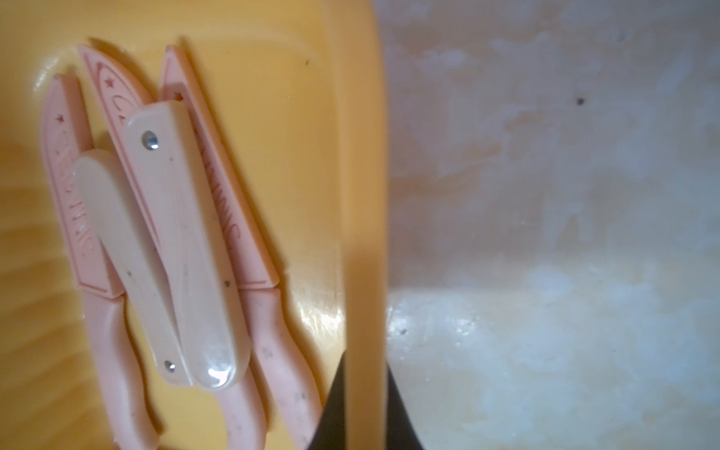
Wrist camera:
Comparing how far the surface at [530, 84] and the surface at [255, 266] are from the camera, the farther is the surface at [255, 266].
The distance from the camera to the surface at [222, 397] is 12.9 cm.
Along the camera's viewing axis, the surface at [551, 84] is 9.9 cm out.
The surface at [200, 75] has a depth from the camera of 10.7 cm.
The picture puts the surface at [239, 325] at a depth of 11.9 cm.
